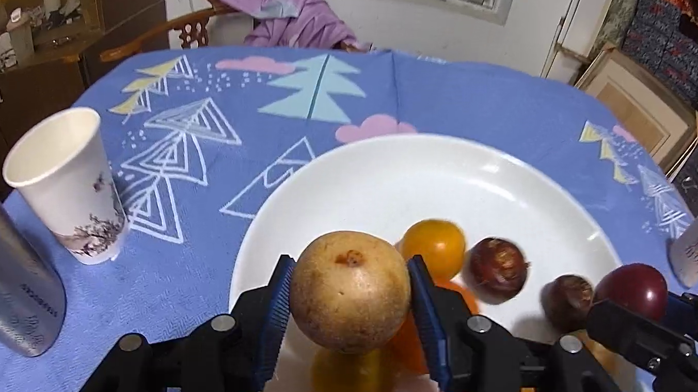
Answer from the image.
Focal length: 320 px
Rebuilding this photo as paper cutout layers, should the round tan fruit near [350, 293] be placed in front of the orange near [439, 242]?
yes
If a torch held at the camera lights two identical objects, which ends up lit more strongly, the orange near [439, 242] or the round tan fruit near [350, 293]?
the round tan fruit
